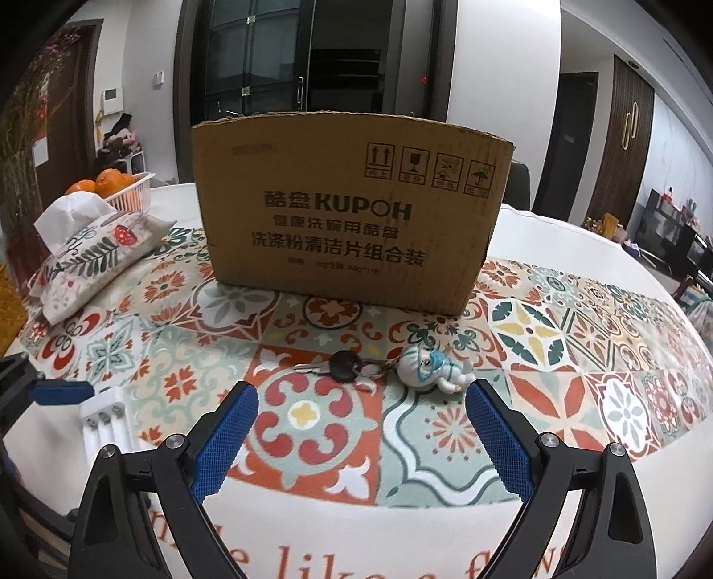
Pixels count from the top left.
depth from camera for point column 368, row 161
152 mm.

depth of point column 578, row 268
343 mm.

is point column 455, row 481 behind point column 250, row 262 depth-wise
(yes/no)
No.

